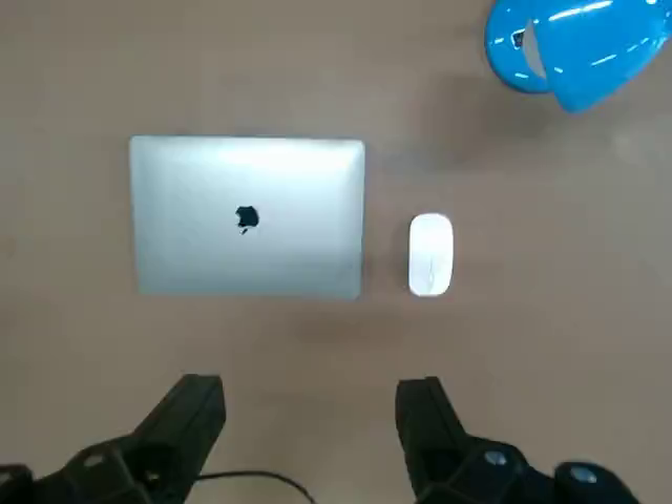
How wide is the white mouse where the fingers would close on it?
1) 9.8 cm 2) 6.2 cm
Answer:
2
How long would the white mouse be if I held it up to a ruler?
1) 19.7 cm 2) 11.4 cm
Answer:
2
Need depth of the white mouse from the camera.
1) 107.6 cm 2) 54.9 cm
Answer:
2
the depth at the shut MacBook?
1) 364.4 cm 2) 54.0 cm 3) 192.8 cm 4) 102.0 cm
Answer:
2
